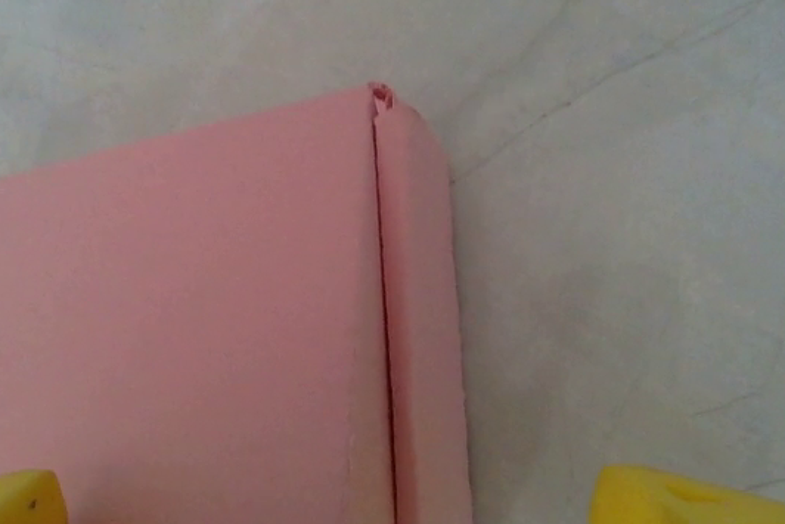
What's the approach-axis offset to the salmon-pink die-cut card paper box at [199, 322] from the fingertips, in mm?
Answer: 30
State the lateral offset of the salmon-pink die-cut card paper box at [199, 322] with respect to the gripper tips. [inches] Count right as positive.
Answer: -1.0
